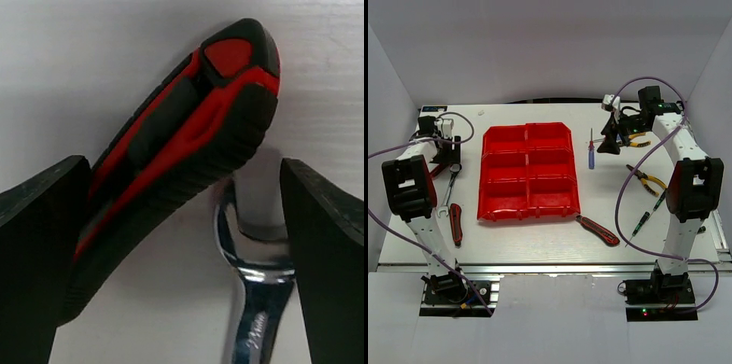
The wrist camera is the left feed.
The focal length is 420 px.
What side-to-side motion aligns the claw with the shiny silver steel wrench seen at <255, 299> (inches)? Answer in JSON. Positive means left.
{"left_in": -1.1}
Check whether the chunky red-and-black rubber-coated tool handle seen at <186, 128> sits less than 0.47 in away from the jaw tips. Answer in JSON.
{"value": false}
